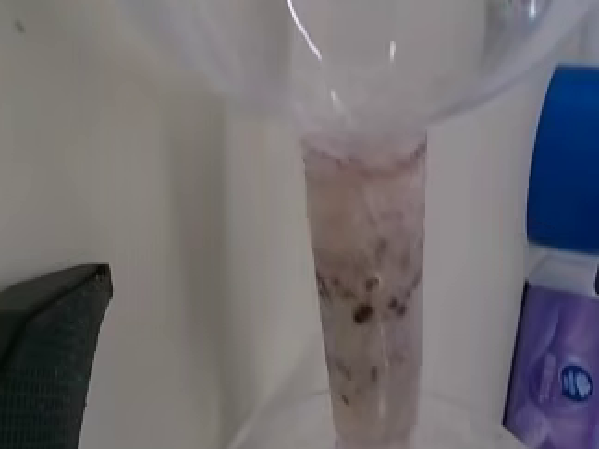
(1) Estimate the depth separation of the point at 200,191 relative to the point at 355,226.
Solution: About 39 millimetres
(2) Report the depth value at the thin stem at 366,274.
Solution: About 97 millimetres
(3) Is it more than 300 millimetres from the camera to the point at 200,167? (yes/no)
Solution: No
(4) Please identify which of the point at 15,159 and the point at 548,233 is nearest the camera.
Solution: The point at 15,159
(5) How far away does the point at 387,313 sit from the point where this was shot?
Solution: About 101 millimetres
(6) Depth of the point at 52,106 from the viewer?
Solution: About 98 millimetres
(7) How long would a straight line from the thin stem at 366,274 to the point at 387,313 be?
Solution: About 7 millimetres
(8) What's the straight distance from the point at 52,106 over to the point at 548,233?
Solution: About 437 millimetres
